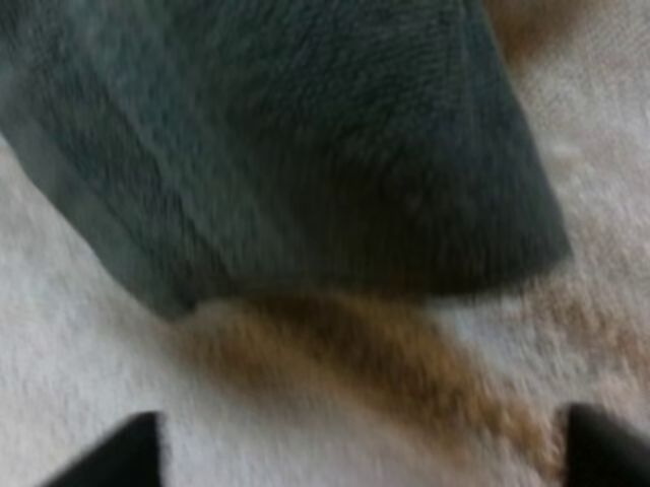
Pixel (57,106) or pixel (275,94), which one's closer? Tell me briefly.
Answer: Going with pixel (275,94).
Pixel (45,430) or pixel (271,201), which one's closer? Tell me briefly.
Answer: Going with pixel (271,201).
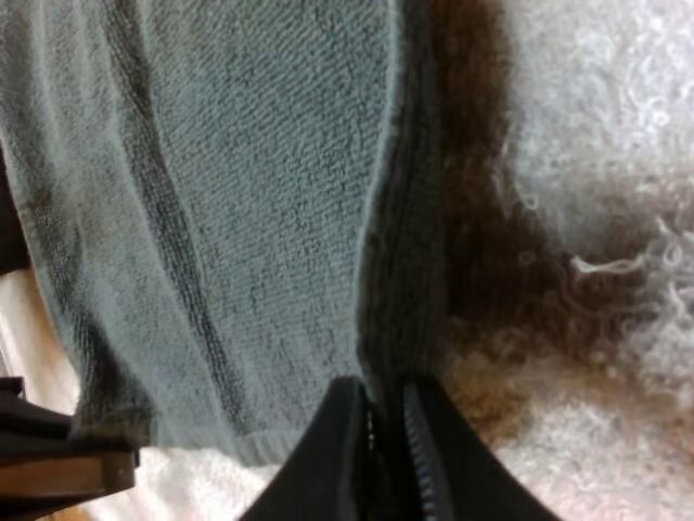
Pixel (219,415) or pixel (538,368), which one's closer? Tell me briefly.
Answer: Going with pixel (538,368).
Pixel (188,228) or pixel (624,246), which one's closer? Tell me briefly.
Answer: Going with pixel (624,246).
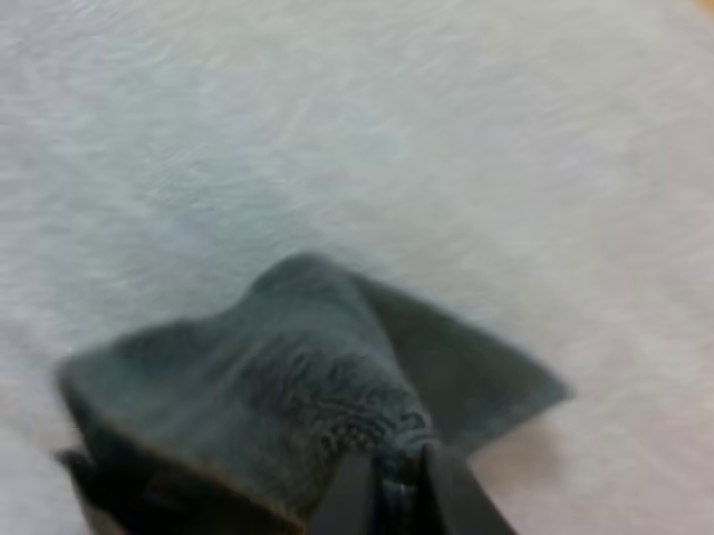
Pixel (13,455) or pixel (309,193), which one's closer? Tell me briefly.
Answer: Going with pixel (13,455).
Pixel (29,406) or pixel (281,67), which one's closer? Tell me briefly.
Answer: Going with pixel (29,406).
